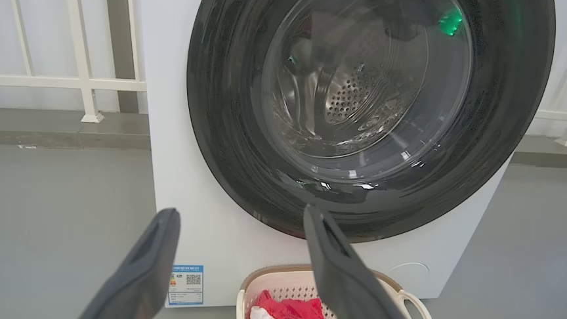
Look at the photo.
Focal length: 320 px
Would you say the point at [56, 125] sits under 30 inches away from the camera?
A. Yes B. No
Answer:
B.
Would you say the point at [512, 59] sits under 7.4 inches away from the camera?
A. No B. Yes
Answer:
A.
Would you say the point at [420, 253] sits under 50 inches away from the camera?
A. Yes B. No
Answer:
A.
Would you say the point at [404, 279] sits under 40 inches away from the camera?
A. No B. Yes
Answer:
B.
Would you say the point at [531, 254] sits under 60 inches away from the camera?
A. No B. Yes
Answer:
B.
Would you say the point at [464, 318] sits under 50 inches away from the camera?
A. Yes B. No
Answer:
A.
